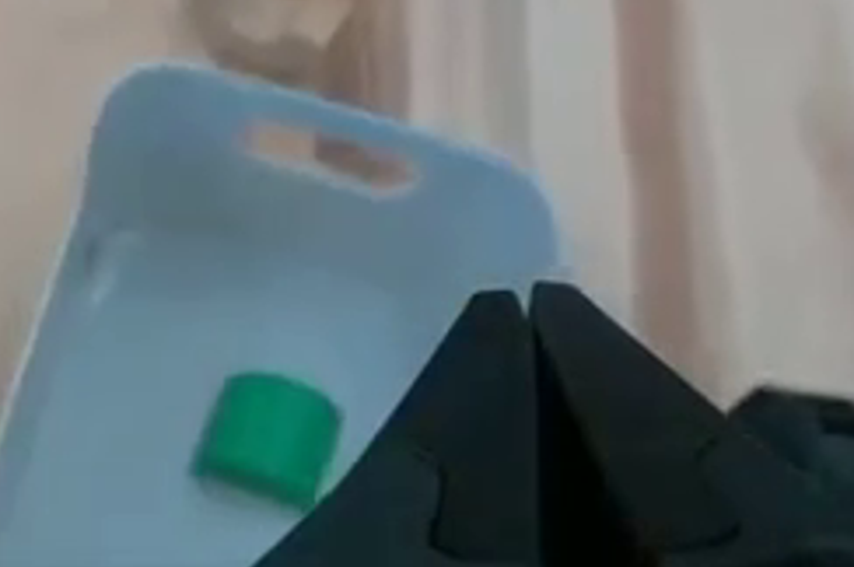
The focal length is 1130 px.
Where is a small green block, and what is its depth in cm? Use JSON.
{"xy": [271, 425], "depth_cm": 33.3}
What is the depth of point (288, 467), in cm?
32.9
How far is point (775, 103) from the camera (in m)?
0.523
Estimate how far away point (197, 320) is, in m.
0.367
